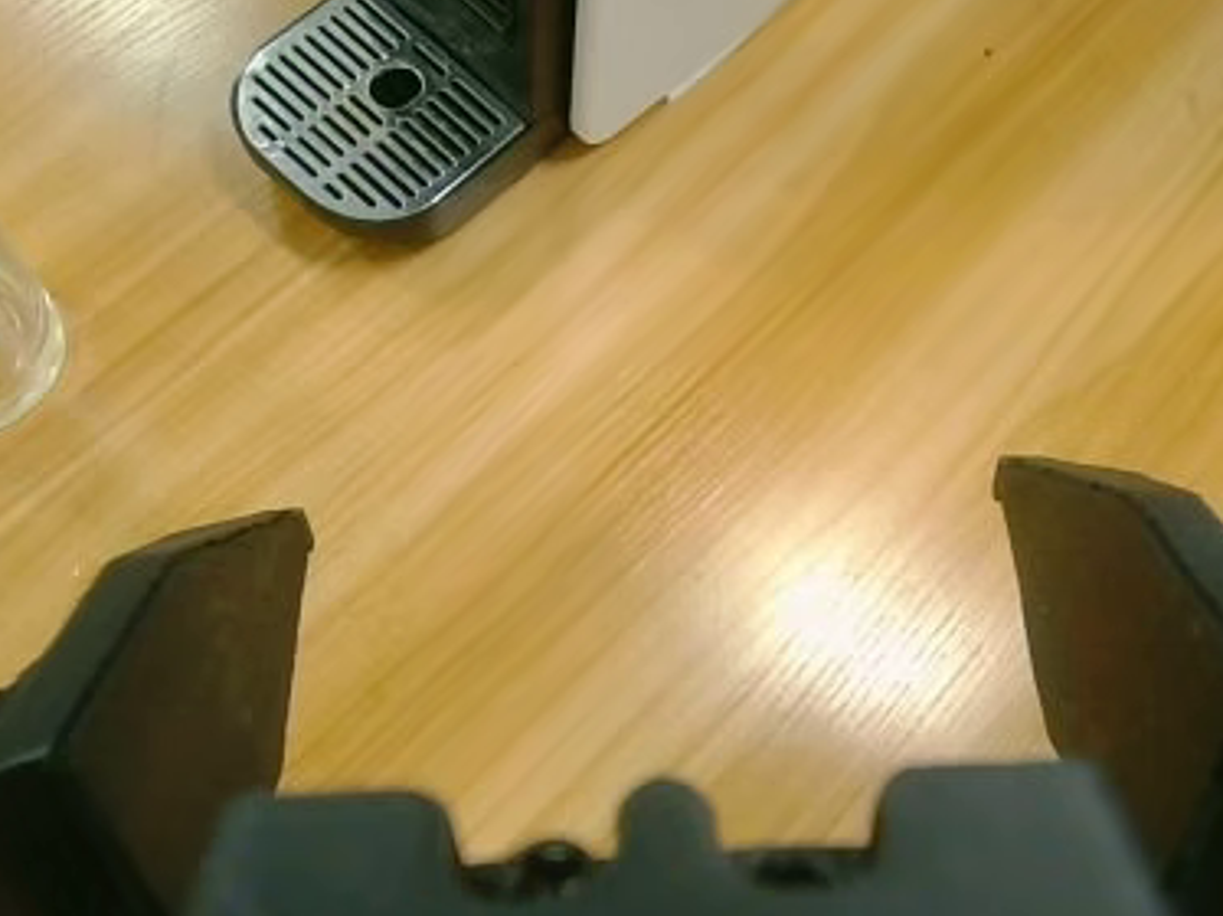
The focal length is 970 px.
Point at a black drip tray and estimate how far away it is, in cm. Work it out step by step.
Pixel: (351, 99)
Opposite edges: (276, 36), (448, 191)
Size in the image = √((448 − 276)² + (191 − 36)²) = 232 px
Real size ≈ 8.2 cm
Distance = focal length × real size ÷ size in the image = 970 × 8.2 ÷ 232 = 34.3 cm
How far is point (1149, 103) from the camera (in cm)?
41.2
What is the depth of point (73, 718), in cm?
7.6
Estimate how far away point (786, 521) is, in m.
0.34
